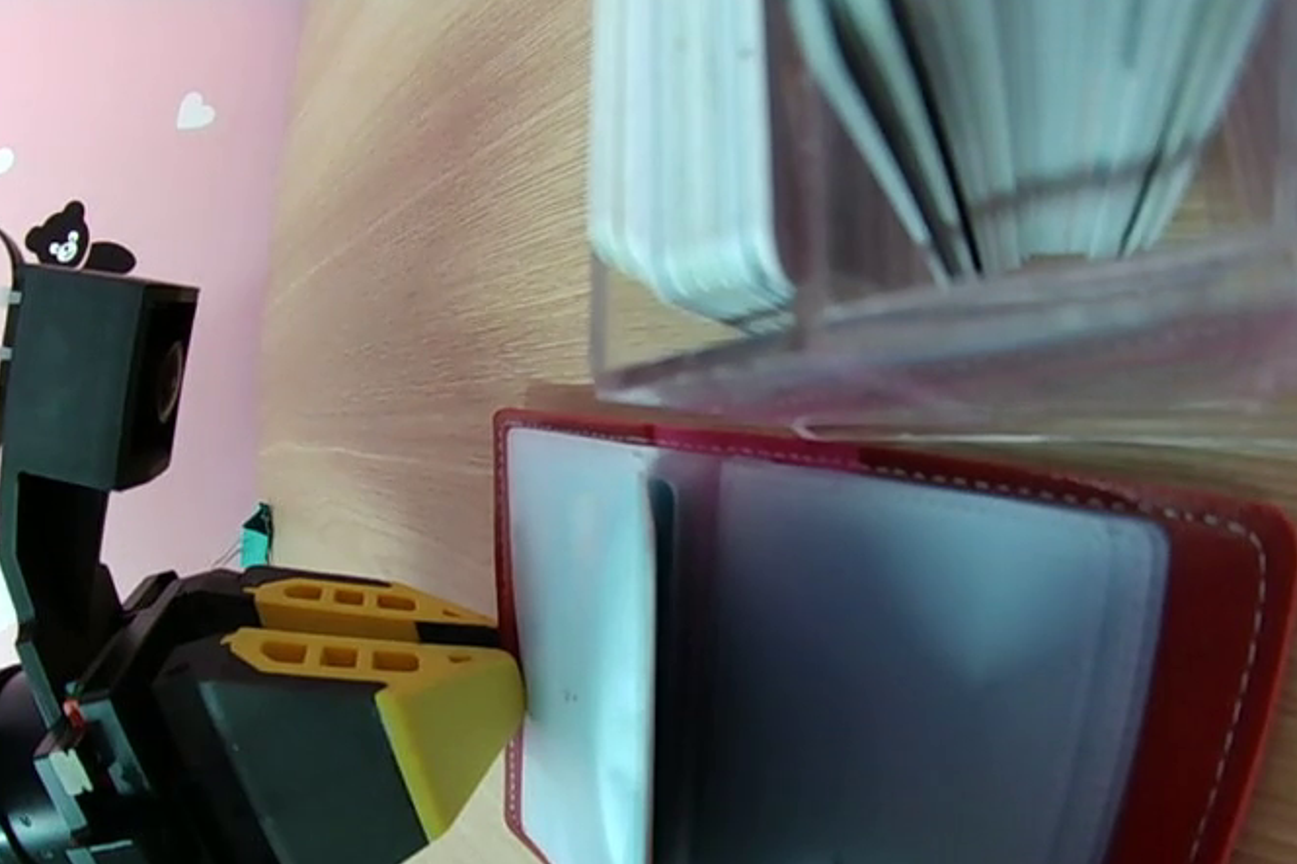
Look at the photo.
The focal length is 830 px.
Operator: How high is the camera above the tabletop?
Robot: 8.5 centimetres
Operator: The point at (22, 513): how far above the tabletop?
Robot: 11.5 centimetres
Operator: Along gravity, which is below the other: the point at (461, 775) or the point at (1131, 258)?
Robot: the point at (1131, 258)
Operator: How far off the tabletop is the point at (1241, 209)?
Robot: 0.0 centimetres
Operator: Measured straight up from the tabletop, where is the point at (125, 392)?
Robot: 9.1 centimetres
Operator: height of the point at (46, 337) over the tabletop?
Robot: 10.9 centimetres
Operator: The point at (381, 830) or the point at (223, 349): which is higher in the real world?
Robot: the point at (381, 830)
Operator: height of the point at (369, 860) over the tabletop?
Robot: 4.8 centimetres
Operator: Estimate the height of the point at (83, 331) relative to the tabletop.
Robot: 10.1 centimetres
